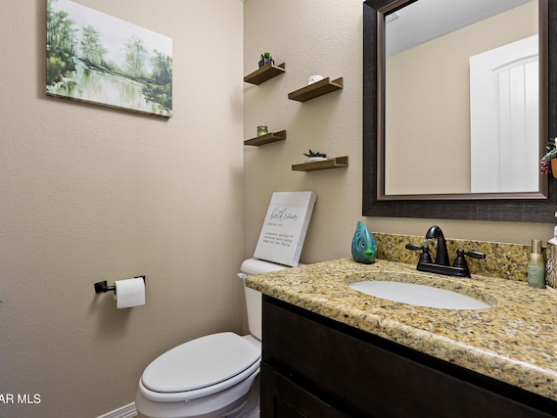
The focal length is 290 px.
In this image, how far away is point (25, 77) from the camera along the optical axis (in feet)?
4.19

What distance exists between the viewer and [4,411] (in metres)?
1.23

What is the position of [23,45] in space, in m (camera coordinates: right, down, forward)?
(-1.08, -0.69, 1.27)

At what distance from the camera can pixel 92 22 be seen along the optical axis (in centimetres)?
140

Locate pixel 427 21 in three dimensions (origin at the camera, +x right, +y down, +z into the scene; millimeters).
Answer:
(559, -705, 1080)

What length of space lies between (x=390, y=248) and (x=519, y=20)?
2.72 feet

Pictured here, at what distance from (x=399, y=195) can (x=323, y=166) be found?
0.37m

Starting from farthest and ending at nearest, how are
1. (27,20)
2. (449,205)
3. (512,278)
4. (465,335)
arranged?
(27,20), (449,205), (512,278), (465,335)

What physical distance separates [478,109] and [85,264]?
1.75 m

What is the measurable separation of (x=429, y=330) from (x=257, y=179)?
145 cm

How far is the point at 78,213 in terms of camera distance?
1.39m

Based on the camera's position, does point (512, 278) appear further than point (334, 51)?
No

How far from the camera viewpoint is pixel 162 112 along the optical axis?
5.25 feet

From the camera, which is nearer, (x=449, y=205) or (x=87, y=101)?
(x=449, y=205)

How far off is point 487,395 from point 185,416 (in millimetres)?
974

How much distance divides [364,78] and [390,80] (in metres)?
0.11

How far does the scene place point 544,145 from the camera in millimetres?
815

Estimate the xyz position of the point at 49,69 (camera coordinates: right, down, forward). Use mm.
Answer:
(-998, -607, 1302)

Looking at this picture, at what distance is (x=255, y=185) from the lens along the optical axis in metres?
1.88

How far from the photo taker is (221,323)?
1866 millimetres

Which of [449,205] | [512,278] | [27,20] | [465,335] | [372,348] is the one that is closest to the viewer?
[465,335]

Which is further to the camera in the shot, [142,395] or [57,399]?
[57,399]

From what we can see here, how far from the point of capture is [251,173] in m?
1.91
